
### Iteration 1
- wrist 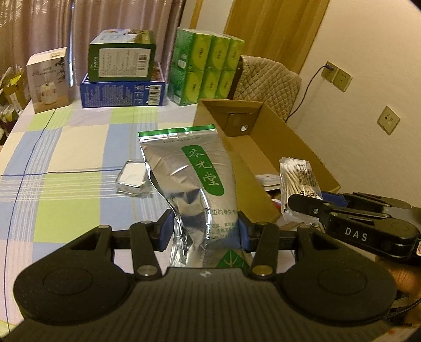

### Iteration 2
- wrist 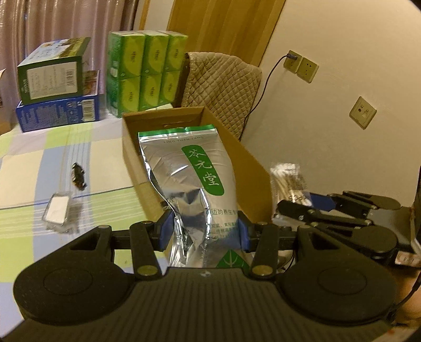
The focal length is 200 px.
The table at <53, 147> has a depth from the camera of 42 centimetres.
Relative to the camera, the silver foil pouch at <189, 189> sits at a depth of 14 centimetres.
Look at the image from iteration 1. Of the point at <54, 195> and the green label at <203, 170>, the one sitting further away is the point at <54, 195>.
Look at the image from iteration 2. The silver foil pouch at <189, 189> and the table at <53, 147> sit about 50 centimetres from each other.
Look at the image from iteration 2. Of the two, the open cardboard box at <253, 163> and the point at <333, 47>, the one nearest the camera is the open cardboard box at <253, 163>.
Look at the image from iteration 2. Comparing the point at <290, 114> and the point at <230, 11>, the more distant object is the point at <290, 114>.
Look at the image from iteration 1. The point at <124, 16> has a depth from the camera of 106 centimetres.
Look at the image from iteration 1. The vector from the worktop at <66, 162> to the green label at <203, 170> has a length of 41 centimetres.
